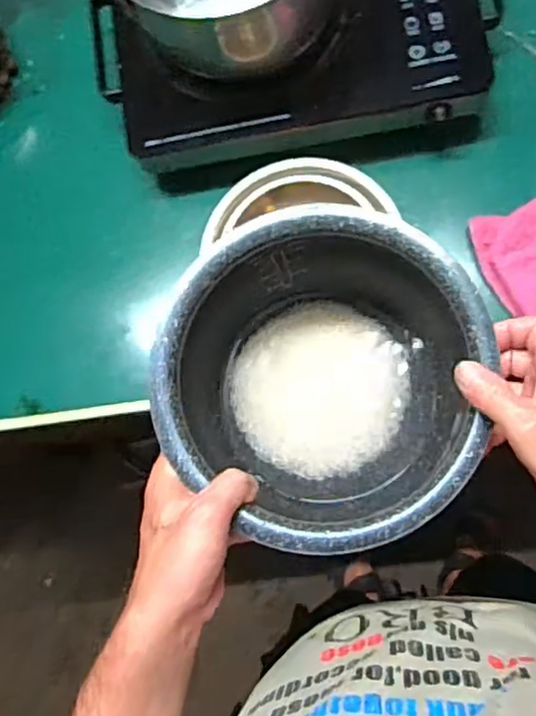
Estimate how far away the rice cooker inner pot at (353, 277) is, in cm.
48.0
